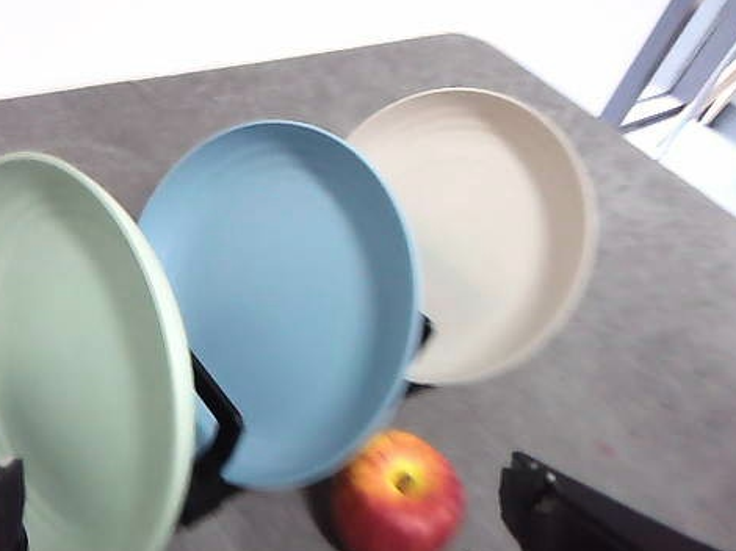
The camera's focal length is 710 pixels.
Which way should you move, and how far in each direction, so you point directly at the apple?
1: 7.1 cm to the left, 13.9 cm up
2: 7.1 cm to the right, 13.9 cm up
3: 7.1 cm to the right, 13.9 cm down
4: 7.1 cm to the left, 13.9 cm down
3
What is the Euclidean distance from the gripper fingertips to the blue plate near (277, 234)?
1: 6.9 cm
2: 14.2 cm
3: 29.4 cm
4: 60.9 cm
3
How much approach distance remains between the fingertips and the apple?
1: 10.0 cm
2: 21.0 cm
2
